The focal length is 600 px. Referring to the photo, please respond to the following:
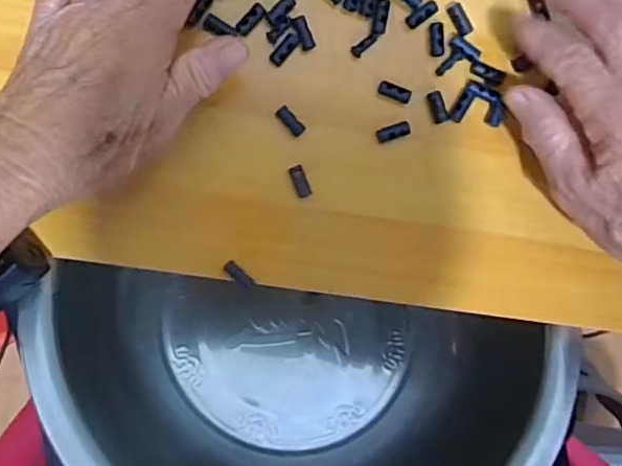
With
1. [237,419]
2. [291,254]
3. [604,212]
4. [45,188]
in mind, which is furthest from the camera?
[237,419]

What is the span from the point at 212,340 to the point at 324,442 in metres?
0.108

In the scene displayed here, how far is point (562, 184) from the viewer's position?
1.036 feet

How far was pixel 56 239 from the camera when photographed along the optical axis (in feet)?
1.050

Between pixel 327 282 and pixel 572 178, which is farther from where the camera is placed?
pixel 327 282

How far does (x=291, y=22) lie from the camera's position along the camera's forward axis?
331mm

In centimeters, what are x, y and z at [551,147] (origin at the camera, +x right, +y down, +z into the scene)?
(12.4, -4.4, 31.5)

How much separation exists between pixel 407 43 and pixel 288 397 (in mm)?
255

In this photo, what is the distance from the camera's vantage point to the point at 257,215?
0.336 meters

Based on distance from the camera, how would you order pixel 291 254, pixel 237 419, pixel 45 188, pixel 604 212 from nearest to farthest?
pixel 45 188, pixel 604 212, pixel 291 254, pixel 237 419

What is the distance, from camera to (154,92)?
0.277 metres

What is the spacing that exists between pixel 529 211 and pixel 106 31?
0.252 metres

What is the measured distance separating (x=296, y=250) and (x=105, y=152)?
0.120 metres

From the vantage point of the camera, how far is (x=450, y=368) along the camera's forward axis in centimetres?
43.1

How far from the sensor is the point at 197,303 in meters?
0.441

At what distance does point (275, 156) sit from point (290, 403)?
0.635 feet

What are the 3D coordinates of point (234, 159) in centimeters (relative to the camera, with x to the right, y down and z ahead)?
(-4.2, -4.1, 33.2)

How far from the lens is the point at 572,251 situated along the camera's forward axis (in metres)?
0.360

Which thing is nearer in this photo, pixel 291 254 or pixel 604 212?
pixel 604 212

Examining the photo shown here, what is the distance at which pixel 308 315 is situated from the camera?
1.500ft

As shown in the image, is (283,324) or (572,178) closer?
(572,178)

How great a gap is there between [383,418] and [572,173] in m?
0.218

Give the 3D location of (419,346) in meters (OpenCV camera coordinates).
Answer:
(0.080, 0.084, 0.447)
